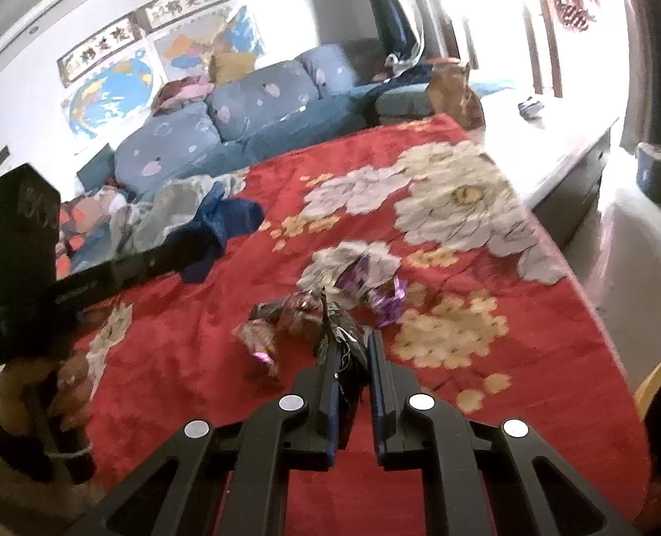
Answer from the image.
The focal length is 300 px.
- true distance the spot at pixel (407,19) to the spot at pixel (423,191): 2520 mm.
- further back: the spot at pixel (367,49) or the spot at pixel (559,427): The spot at pixel (367,49).
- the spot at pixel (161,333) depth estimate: 325 mm.
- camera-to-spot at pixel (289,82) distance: 2361 mm.
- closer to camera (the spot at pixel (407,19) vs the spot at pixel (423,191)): The spot at pixel (423,191).
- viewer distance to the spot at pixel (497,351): 180 mm.
